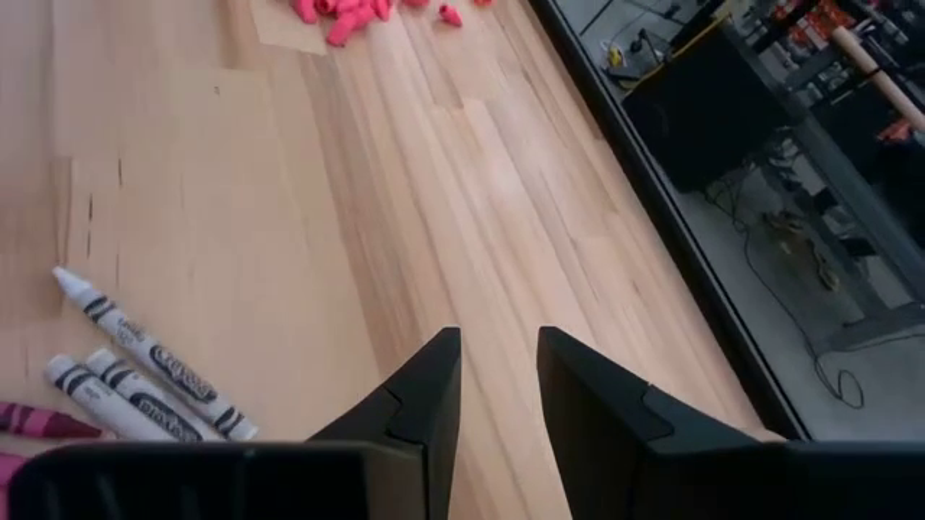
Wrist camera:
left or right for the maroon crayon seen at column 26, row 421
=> left
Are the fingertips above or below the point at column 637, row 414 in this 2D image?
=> above
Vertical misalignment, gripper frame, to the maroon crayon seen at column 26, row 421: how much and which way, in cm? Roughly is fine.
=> 4cm down
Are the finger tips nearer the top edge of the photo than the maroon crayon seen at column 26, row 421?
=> yes
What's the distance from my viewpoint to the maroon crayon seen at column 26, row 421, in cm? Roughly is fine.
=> about 14cm
